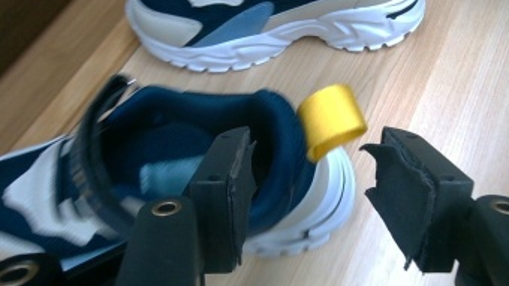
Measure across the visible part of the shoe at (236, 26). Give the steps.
Real size ≈ 21.0 cm
Opposite edges: (132, 26), (415, 26)
Size in pixels = 415 - 132 = 283 px
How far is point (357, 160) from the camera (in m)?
0.23
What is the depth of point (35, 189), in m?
0.20
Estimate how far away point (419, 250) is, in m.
0.09
